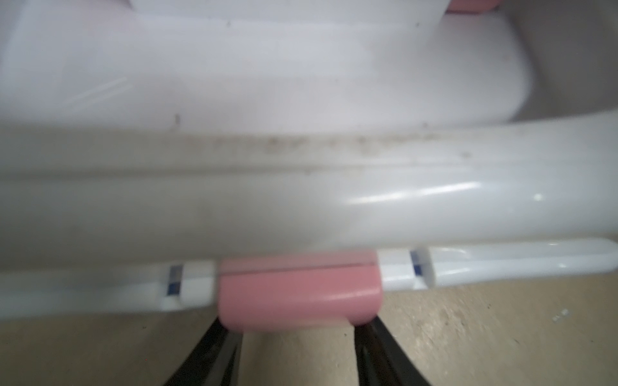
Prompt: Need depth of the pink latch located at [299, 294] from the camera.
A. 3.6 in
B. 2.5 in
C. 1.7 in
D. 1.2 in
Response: B.

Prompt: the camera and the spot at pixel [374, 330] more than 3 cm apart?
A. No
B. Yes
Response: B.

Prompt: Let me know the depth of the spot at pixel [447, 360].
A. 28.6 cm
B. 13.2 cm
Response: B.

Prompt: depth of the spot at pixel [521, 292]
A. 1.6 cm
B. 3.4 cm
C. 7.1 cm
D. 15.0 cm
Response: D.

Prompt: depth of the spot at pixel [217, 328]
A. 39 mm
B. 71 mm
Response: B.

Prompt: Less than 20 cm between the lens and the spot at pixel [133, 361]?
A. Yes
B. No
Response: A.

